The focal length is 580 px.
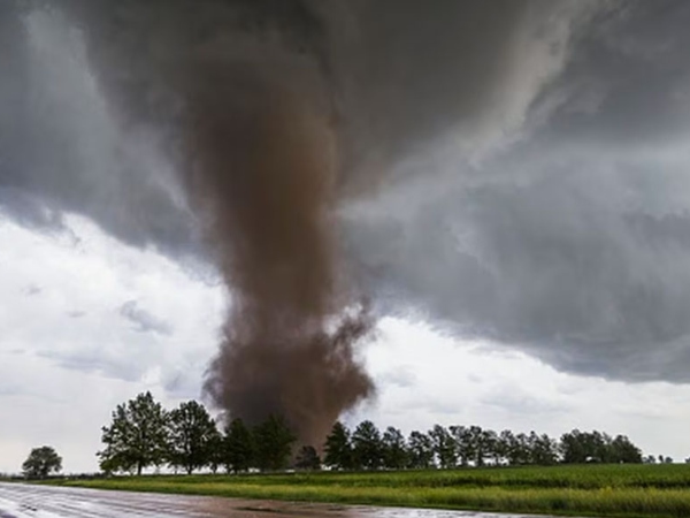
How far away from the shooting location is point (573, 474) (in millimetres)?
61329

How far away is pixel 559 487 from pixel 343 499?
22529mm

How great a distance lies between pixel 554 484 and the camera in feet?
171

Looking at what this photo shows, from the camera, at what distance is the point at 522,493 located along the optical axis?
31660mm

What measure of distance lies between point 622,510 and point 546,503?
3767 millimetres

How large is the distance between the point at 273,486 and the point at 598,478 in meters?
29.9

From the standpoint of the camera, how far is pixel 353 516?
73.3 feet

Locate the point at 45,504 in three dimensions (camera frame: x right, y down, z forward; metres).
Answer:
(-17.03, 14.02, 32.95)

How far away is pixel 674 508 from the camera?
23.3 m

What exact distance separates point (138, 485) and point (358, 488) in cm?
3277

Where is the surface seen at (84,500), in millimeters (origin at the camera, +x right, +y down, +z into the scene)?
(-16565, 15384, 36892)

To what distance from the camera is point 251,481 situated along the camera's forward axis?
231ft

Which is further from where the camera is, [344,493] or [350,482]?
[350,482]

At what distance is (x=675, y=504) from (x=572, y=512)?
4166 millimetres

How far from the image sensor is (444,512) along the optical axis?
24.0 m

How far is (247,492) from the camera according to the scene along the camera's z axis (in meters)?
44.7

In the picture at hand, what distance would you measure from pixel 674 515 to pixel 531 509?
553cm

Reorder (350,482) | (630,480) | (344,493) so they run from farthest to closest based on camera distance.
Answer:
(350,482) > (630,480) > (344,493)

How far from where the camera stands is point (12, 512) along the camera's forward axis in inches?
1064

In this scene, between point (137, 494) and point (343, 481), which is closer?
point (137, 494)

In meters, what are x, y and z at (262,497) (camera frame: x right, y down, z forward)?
(-5.49, 15.96, 38.80)

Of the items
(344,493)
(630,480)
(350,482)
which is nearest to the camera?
(344,493)

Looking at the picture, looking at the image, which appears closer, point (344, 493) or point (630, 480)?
point (344, 493)
